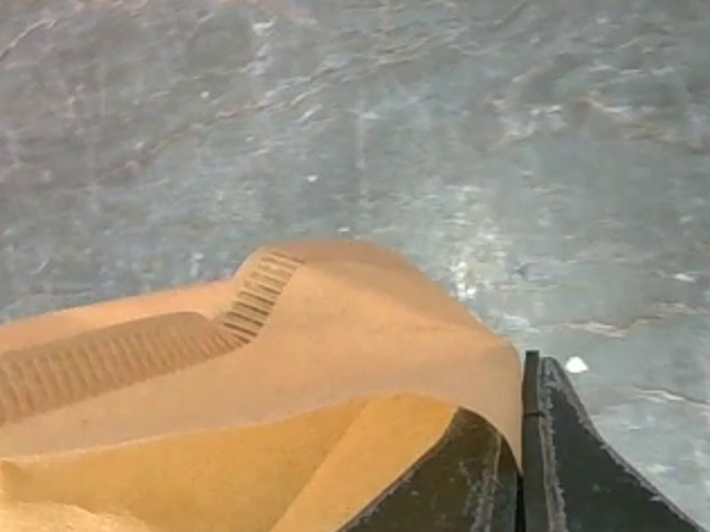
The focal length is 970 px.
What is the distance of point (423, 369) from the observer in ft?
0.464

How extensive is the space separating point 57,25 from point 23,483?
34.4 cm

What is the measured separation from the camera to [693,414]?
35.7 centimetres

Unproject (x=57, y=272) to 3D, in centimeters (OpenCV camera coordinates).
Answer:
(-13.3, 0.3, 47.6)

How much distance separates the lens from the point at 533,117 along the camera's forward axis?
37.9 centimetres

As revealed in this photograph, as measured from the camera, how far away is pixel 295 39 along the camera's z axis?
1.380ft

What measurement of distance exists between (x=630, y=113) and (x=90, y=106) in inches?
9.63

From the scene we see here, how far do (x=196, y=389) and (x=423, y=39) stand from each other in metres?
0.272

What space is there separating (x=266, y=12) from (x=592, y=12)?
14.1 cm

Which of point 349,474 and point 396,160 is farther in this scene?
point 396,160

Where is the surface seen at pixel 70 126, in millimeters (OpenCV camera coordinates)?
(-125, -63, 470)

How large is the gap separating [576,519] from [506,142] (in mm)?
312

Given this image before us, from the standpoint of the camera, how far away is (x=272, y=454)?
0.529 feet

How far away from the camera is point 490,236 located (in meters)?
0.388

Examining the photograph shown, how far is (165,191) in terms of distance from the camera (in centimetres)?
45.0

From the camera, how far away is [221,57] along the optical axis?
1.430ft

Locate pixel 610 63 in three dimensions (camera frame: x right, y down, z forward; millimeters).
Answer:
(99, -79, 365)

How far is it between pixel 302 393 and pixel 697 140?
256 millimetres

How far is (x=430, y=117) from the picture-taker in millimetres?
397
